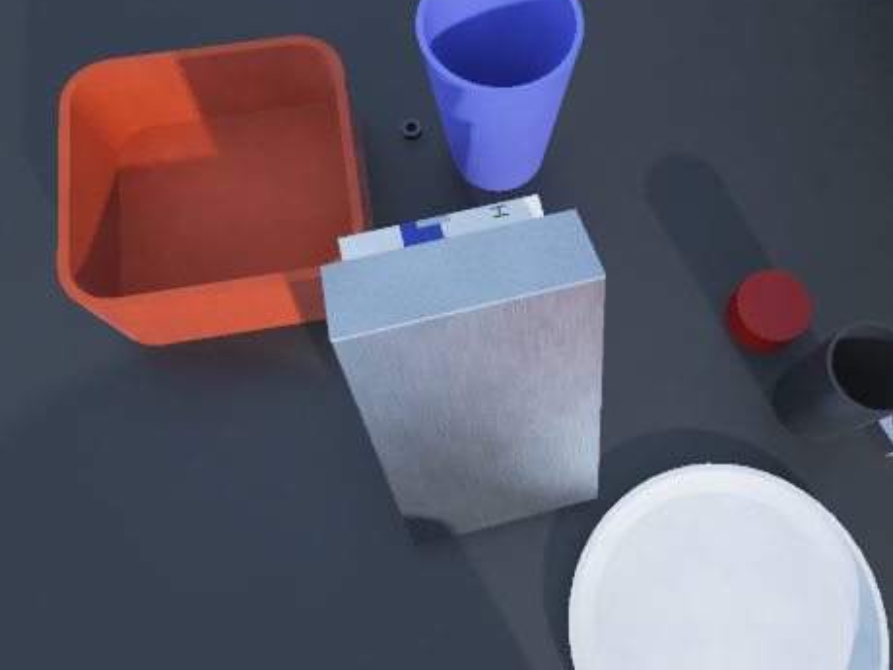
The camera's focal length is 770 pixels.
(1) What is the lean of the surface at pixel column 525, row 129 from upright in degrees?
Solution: about 6 degrees
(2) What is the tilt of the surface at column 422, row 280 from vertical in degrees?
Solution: about 68 degrees
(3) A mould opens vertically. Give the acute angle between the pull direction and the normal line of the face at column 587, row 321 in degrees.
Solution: about 68 degrees
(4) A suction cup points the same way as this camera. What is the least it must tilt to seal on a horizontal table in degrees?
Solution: about 18 degrees
